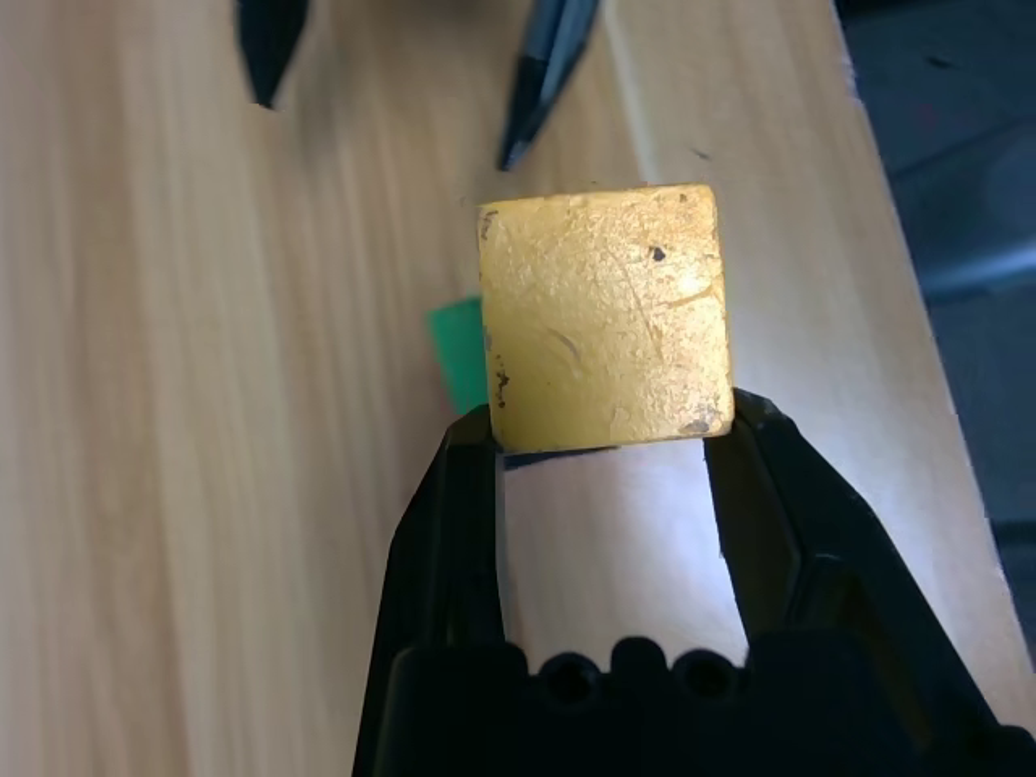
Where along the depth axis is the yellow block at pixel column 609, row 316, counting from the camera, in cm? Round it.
10 centimetres
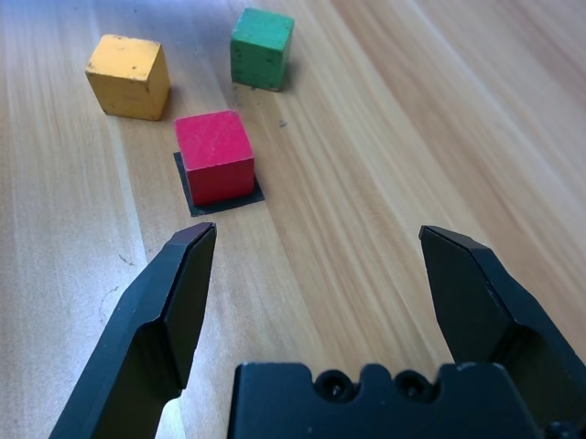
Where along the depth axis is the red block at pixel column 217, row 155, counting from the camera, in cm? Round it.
21 centimetres
